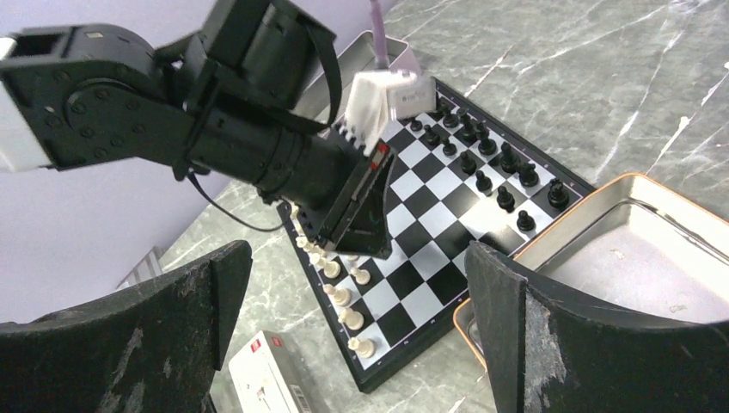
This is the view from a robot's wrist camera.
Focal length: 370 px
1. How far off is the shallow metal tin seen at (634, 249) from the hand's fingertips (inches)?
10.8 in
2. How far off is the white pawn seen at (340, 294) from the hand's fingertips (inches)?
10.1 in
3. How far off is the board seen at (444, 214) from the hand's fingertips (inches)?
10.1 in
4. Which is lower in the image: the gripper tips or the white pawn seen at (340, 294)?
the white pawn seen at (340, 294)
